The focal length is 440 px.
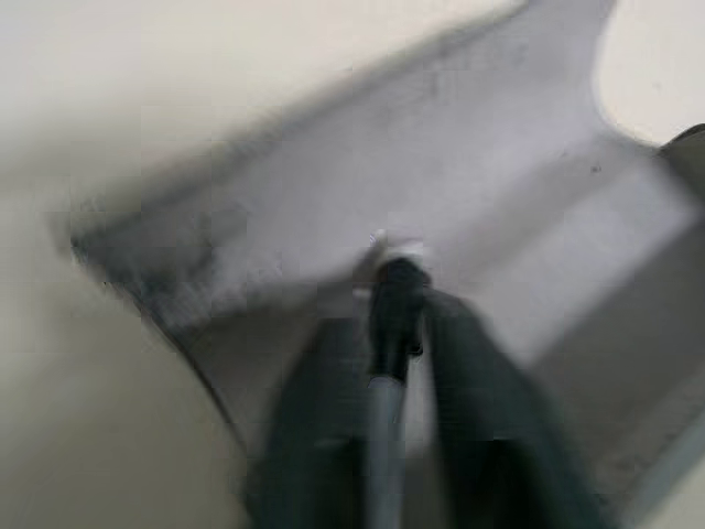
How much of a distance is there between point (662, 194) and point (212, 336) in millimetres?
149

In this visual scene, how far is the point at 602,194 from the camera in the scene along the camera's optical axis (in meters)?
0.142

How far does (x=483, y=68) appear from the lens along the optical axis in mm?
153

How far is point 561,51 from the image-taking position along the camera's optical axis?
15.8 centimetres

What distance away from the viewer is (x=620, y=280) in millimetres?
131

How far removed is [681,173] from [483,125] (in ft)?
0.227

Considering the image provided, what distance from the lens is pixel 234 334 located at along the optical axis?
0.111m

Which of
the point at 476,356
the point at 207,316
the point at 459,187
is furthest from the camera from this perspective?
the point at 459,187

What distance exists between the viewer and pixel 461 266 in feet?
0.423

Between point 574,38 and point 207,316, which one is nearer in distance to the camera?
point 207,316

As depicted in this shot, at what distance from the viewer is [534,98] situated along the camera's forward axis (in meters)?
0.151

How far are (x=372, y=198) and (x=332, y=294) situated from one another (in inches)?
1.36

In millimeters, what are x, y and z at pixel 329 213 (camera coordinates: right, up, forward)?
(-7, 16, 130)

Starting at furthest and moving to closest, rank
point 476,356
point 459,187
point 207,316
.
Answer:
point 459,187, point 207,316, point 476,356

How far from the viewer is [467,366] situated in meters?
0.071

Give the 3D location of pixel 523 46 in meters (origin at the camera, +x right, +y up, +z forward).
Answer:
(0.062, 0.081, 0.157)

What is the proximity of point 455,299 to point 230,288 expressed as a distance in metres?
0.058

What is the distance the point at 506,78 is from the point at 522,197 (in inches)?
1.83

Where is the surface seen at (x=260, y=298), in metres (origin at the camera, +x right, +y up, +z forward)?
(-0.025, -0.008, 0.115)

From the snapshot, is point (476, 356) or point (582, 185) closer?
point (476, 356)

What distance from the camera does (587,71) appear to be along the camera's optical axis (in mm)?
157

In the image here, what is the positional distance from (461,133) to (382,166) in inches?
1.19

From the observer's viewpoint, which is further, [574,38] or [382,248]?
[574,38]
